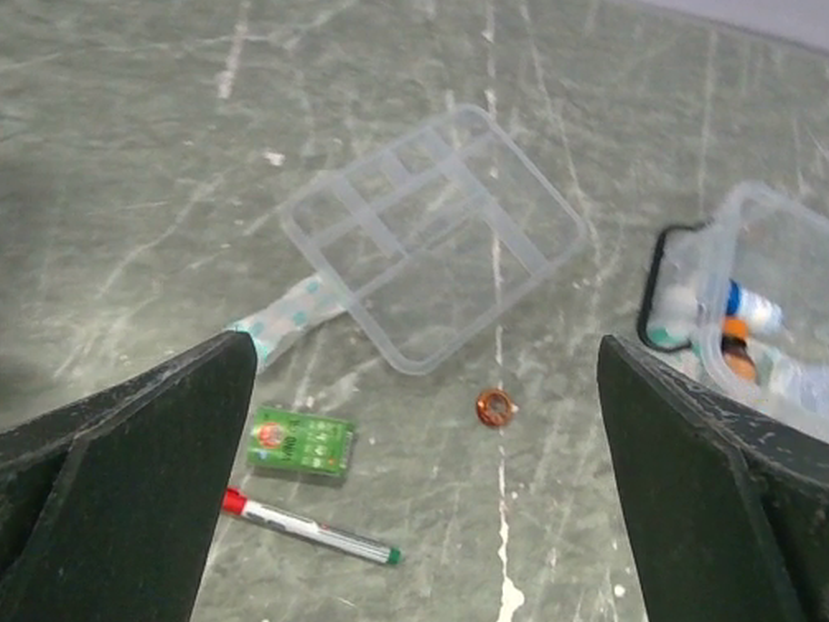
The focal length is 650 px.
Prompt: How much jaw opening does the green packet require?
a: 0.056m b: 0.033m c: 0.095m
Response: b

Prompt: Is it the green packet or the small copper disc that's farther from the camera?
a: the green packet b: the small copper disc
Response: b

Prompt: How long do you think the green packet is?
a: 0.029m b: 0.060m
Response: b

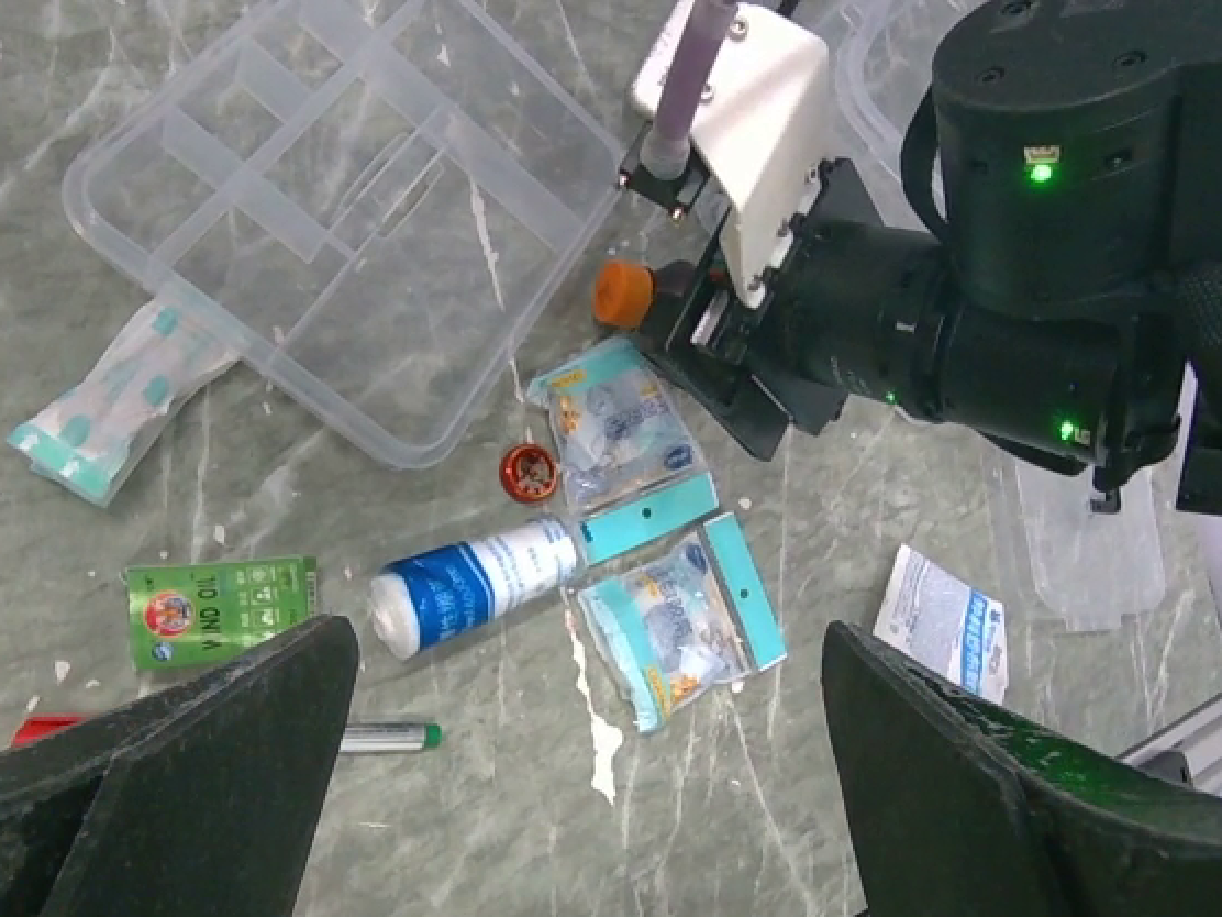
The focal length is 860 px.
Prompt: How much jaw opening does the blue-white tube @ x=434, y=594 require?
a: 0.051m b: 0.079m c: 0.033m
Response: c

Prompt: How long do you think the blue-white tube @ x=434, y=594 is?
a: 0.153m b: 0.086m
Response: b

